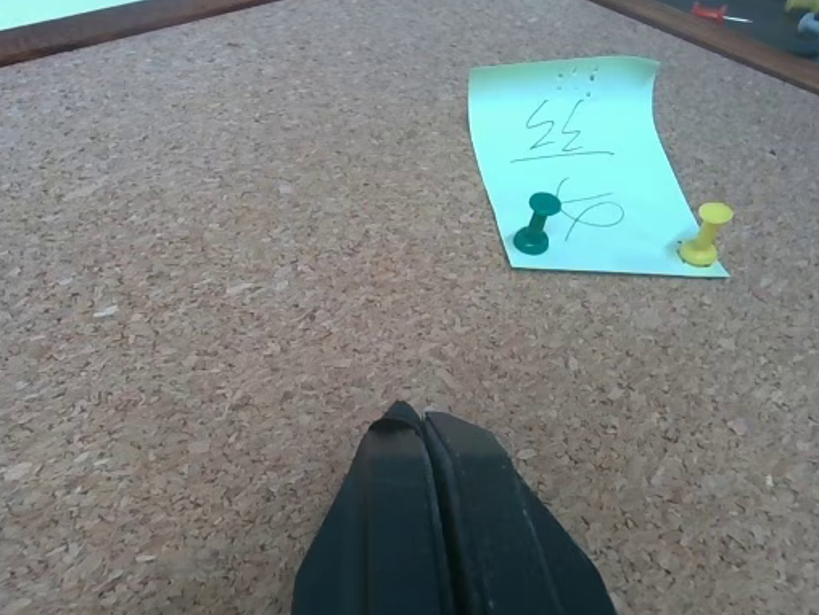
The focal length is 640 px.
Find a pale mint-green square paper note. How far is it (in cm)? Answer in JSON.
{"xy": [563, 127], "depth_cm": 18.2}
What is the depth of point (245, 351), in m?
0.118
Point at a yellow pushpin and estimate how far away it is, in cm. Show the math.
Pixel: (699, 251)
Opposite edges: (694, 264), (716, 203)
Size in the image = sqrt((716 - 694)^2 + (264 - 203)^2) = 65 px
Real size: about 1.4 cm
Distance from the camera = focal length * real size / size in the image = 640 * 1.4 / 65 = 13.8 cm
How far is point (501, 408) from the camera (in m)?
0.115
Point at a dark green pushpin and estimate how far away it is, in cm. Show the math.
Pixel: (531, 240)
Opposite edges: (526, 253), (551, 195)
Size in the image = sqrt((551 - 526)^2 + (253 - 195)^2) = 63 px
Real size: about 1.4 cm
Distance from the camera = focal length * real size / size in the image = 640 * 1.4 / 63 = 14.2 cm
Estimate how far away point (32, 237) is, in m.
0.135
